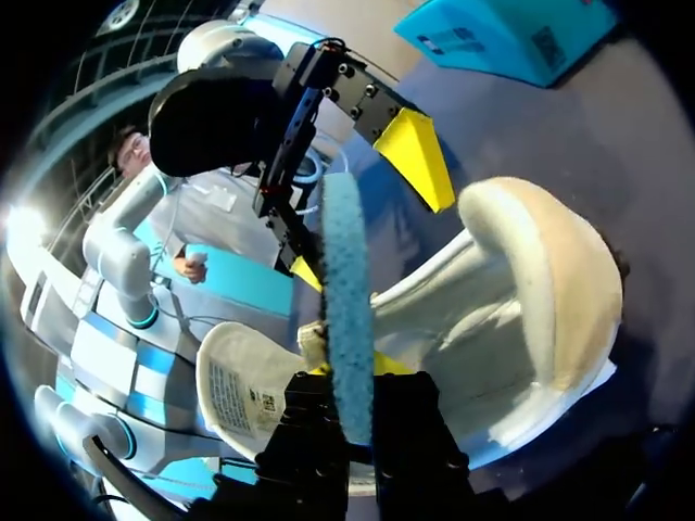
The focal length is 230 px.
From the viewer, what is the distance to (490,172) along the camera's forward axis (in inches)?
7.09

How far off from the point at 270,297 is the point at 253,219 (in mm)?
1859

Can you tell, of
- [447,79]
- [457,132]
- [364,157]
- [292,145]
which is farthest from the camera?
[364,157]

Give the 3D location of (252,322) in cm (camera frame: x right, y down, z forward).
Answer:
(-116.0, 58.9, 216.1)

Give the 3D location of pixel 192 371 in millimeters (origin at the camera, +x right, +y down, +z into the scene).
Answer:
(-518, 320, 500)

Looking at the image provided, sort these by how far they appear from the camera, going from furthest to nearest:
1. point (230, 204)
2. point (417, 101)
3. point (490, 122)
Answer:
point (230, 204) → point (417, 101) → point (490, 122)

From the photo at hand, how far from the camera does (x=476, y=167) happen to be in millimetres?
198

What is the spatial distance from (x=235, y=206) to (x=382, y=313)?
873 millimetres

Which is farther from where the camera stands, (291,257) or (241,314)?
(241,314)

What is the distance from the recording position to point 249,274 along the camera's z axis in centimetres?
245.1

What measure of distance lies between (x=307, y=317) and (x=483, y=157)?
0.392 meters

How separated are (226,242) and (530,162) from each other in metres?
0.958

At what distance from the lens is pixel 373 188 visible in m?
0.395

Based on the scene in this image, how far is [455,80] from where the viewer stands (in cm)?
27.9

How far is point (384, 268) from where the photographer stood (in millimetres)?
276

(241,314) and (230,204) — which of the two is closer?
(230,204)

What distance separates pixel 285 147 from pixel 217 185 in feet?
2.751

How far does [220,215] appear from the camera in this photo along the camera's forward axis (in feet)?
2.474

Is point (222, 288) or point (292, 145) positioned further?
point (222, 288)

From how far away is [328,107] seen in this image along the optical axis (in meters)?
1.502

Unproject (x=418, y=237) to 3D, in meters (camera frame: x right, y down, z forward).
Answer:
(0.061, -0.032, 0.243)

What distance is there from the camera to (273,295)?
99.09 inches

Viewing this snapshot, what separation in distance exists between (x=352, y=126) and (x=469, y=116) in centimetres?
175.6
